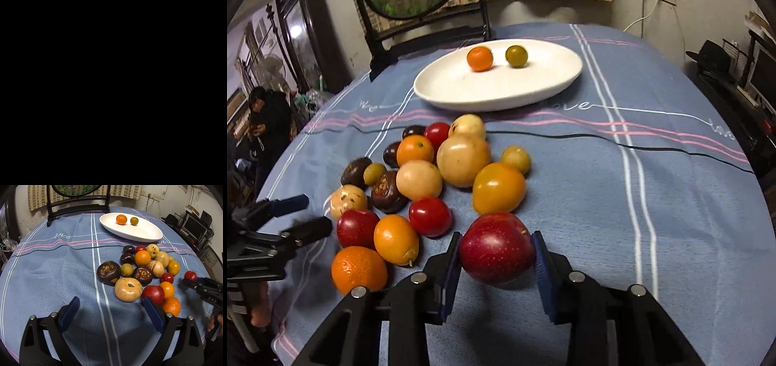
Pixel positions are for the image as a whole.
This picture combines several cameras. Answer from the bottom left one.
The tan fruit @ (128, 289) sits 0.126 m from the camera.
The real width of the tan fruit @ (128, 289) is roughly 0.046 m.
